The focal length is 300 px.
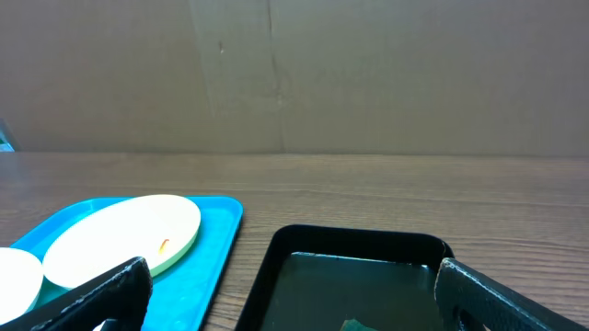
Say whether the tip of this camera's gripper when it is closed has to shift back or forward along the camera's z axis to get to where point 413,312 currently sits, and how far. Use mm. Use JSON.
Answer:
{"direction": "forward", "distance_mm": 184}

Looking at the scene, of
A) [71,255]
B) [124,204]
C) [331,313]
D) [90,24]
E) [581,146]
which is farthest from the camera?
[90,24]

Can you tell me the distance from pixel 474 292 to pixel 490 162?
570mm

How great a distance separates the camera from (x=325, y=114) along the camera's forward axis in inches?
23.54

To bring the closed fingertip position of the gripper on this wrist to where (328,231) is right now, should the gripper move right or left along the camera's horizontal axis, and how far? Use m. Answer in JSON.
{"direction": "right", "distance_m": 0.042}

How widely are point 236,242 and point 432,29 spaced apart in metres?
0.461

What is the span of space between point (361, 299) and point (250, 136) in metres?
0.437

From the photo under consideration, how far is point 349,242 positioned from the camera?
341 millimetres

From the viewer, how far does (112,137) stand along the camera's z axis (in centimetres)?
72.9

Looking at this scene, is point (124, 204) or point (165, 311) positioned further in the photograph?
point (124, 204)

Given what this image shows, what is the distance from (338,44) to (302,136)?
193 mm

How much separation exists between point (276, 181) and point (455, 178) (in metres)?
0.306

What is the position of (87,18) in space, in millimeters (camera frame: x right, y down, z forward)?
(-415, -296, 601)

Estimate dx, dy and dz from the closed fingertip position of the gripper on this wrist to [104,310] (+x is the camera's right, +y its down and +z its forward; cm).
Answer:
(-4.6, 0.1, -2.2)

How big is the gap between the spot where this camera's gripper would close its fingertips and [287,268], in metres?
0.256

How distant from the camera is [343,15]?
0.511m

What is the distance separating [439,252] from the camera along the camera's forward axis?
31.1 cm

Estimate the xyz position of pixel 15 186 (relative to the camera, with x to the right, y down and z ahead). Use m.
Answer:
(-0.567, 0.045, 0.606)

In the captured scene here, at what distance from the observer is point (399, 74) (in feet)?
1.760

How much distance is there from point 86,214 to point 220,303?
1.026 ft

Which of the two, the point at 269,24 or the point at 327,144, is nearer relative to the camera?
the point at 269,24

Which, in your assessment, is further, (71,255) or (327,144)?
(327,144)

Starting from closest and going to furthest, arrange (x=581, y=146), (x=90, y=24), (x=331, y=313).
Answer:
(x=331, y=313) < (x=581, y=146) < (x=90, y=24)

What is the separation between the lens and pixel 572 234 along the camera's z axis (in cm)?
36.1

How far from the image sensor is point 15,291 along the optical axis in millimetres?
323

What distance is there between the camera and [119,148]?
74.1 cm

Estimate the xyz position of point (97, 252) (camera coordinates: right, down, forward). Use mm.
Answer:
(-255, 115, 387)
